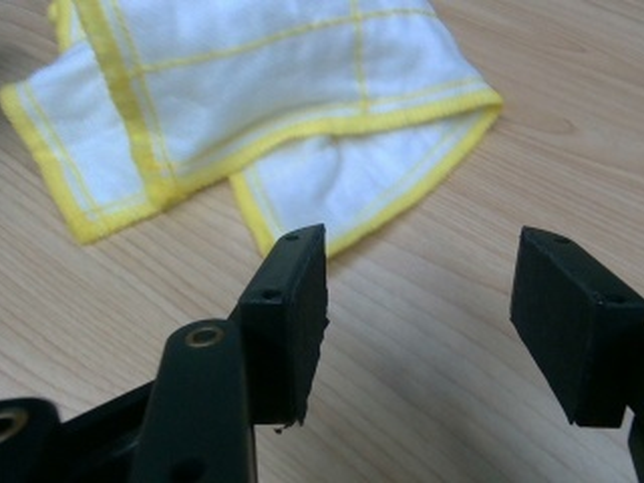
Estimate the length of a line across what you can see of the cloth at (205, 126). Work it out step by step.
Real size ≈ 19.5 cm
Edges: (15, 126), (488, 126)
Size in pixels = 488 - 15 = 473 px
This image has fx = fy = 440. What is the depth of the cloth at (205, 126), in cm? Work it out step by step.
Distance from the camera = focal length · real size / size in pixels = 440 · 19.5 / 473 = 18.1 cm
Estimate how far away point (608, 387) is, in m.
0.075
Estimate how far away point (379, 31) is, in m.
0.174
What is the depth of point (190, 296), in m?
0.153
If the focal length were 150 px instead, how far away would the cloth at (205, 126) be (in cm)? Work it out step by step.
Distance from the camera = focal length · real size / size in pixels = 150 · 19.5 / 473 = 6.2 cm
